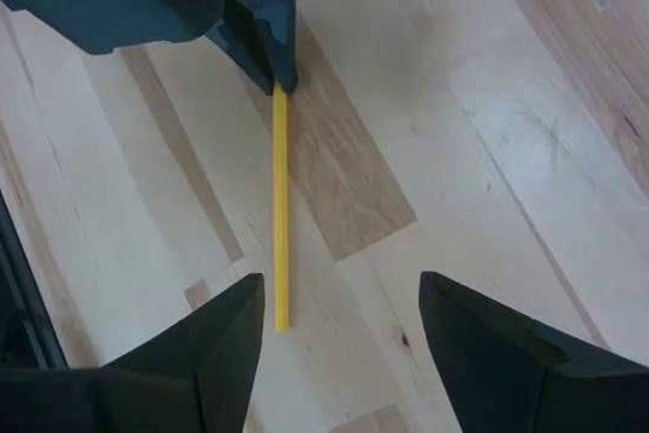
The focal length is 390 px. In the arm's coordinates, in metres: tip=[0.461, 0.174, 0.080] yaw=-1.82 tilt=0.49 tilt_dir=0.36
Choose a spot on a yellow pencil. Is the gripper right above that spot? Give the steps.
Yellow pencil: pixel (280, 96)
Where the gripper would land: (378, 263)
Gap right in the picture ~ -0.050 m
Gap up in the picture ~ 0.087 m
Picture right, in the arm's axes = (cos(yaw), sin(yaw)) = (cos(-1.82), sin(-1.82)) = (-0.247, -0.969)
Picture up, in the arm's axes = (-sin(yaw), cos(yaw)) = (0.969, -0.247)
Move = gap right * picture right + gap up * picture up = -0.050 * (-0.247, -0.969) + 0.087 * (0.969, -0.247) = (0.097, 0.027) m
Target = tip + move = (0.461, 0.174) + (0.097, 0.027) = (0.558, 0.201) m
Distance to move = sqrt(0.097**2 + 0.027**2) = 0.101 m
Lined up (within 0.02 m)? 0.101 >= 0.02, so no
